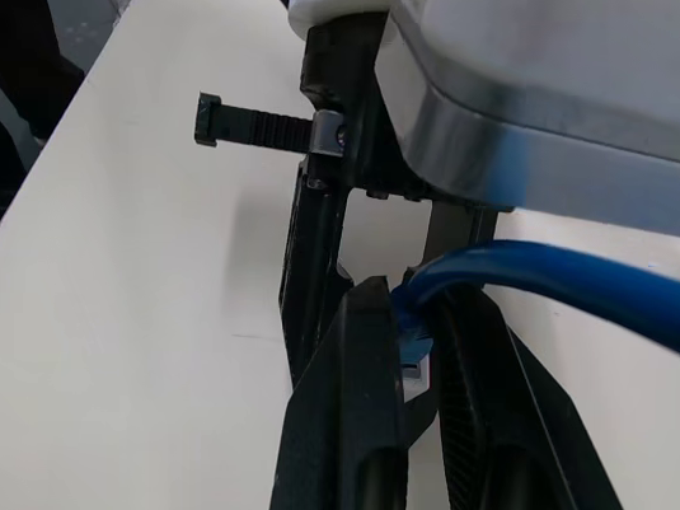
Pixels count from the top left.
By what amount is the point at (193,331) deeper than the point at (510,42)? Answer: Approximately 10.2 cm.
What's the distance from my viewpoint to the point at (169,224)? Answer: Approximately 16.8 cm.
Which of the point at (381,345) and the point at (144,389) is at the front, depth-wise? Answer: The point at (381,345).
For this image, is the point at (141,374) less than 8 cm away from the camera? Yes or no? Answer: No.
Depth of the point at (107,290) from the viewer? Answer: Approximately 15.6 cm.
